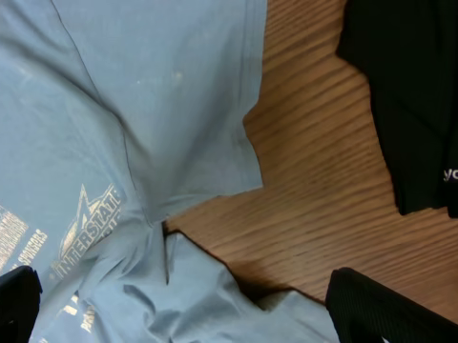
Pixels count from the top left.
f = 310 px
Would the fingertips go beyond being level with the cloth at 416,43 if the gripper moved 0.06 m the way it points?
=> Nope.
Compared to the cloth at 416,43, which way vertically is the light blue t-shirt at 74,100 in the image, down or up?
=> Down.
Would a person carrying the light blue t-shirt at 74,100 over to the cloth at 416,43 have to move it toward the right or the left side of the photo?
=> Right.
If the gripper travels 0.3 m the way it's pointing, do its fingertips stop short of the point level with the light blue t-shirt at 74,100?
=> Nope.
